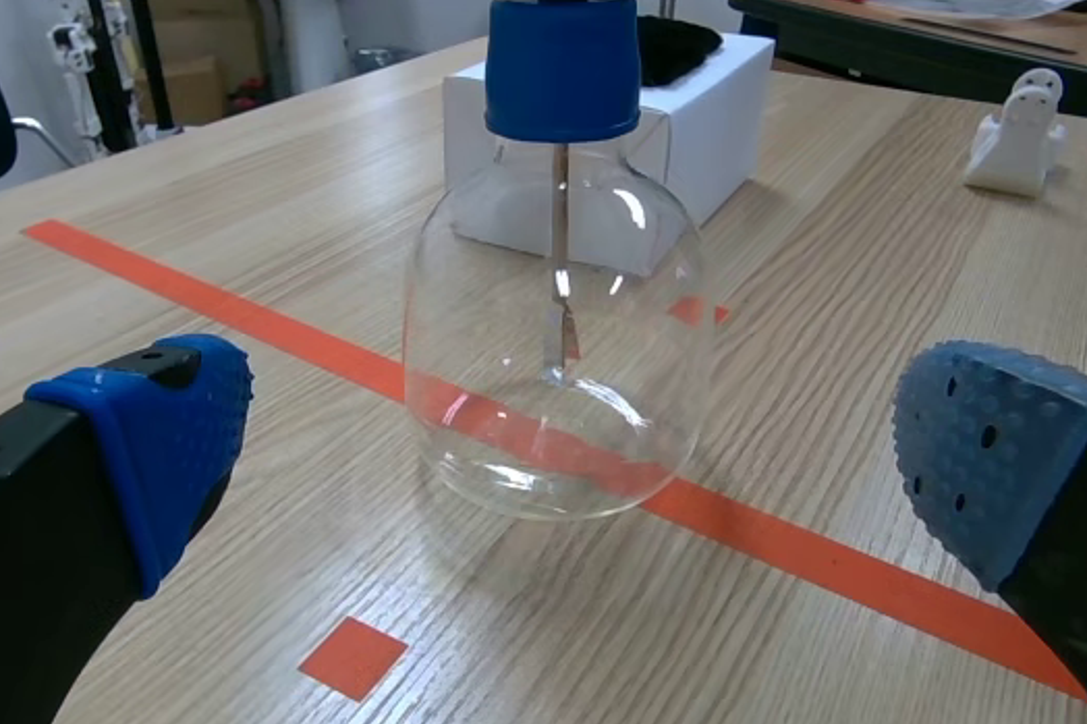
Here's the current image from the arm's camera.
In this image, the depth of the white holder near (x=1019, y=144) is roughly 44.7 cm.
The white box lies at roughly 36.8 cm from the camera.
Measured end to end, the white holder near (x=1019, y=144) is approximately 7.0 cm.
